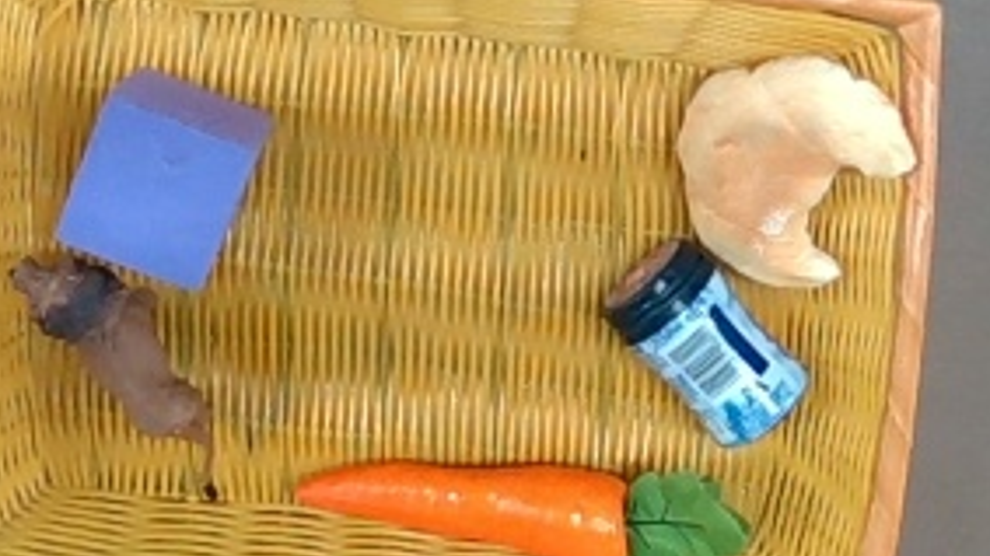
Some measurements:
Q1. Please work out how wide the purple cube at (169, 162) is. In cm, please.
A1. 5.8

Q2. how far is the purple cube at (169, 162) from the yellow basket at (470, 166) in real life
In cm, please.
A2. 12.8

